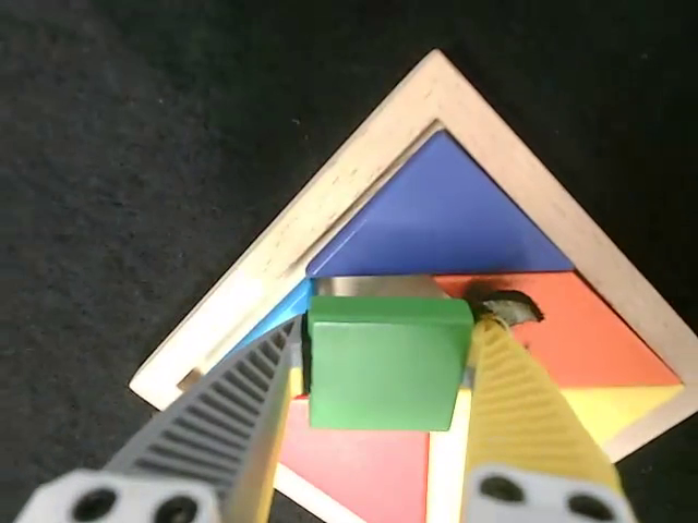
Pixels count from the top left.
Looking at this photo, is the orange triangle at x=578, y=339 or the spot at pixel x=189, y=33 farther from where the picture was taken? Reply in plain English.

My answer is the orange triangle at x=578, y=339.

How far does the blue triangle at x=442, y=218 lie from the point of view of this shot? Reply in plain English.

The blue triangle at x=442, y=218 sits about 114 mm away.

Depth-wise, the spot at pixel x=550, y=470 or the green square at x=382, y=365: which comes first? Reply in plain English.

Looks like the spot at pixel x=550, y=470.

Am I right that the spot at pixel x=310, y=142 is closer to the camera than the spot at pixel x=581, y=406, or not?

yes

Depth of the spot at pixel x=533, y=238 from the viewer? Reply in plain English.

Maybe 115 mm.

